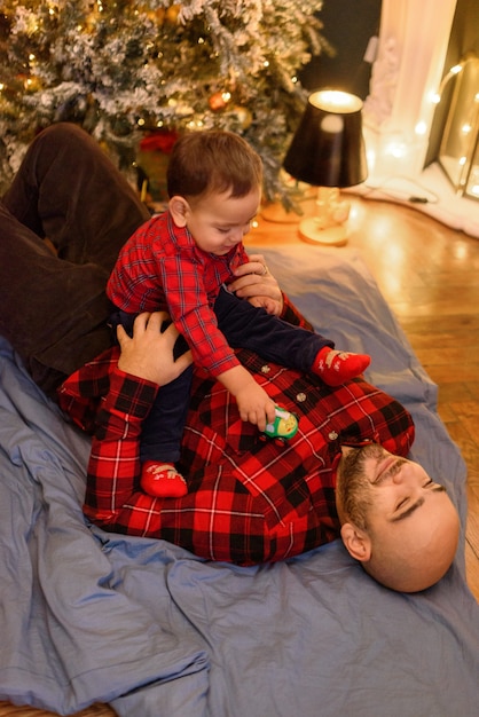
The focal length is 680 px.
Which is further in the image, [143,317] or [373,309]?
[373,309]

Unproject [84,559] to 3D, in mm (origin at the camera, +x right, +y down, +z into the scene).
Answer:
(-314, 406, 1379)

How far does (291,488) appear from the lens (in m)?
1.47

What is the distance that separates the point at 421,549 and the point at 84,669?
66 cm

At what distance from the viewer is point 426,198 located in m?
3.06

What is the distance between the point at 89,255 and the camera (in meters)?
1.87

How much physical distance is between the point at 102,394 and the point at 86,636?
53 centimetres

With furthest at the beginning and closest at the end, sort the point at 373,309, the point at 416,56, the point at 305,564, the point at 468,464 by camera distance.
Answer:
the point at 416,56, the point at 373,309, the point at 468,464, the point at 305,564

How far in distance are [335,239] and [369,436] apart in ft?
4.62

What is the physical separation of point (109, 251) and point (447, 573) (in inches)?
45.9

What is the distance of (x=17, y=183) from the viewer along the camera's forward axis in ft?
6.38

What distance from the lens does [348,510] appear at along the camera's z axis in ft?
4.65

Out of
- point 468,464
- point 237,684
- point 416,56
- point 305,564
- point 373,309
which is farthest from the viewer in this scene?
point 416,56

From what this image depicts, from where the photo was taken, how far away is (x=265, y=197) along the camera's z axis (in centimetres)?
287

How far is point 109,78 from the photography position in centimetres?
221

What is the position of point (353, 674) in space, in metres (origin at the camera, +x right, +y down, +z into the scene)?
(0.22, 0.61, 1.31)

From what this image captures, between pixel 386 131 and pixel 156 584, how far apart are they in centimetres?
240

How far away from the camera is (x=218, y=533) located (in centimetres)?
140

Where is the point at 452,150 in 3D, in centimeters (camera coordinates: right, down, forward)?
(98, -96, 314)

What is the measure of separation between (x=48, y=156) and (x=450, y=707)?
1.65 metres

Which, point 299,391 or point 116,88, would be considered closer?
point 299,391

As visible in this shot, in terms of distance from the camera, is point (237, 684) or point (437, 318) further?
point (437, 318)

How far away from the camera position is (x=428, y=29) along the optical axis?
2809 mm
